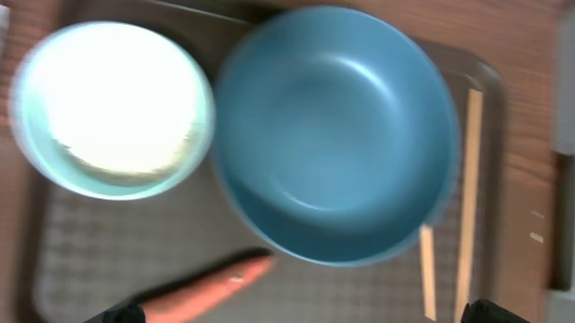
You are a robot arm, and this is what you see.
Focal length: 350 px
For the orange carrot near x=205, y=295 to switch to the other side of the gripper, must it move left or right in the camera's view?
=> right
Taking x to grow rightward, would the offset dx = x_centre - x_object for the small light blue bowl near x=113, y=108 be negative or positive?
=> positive
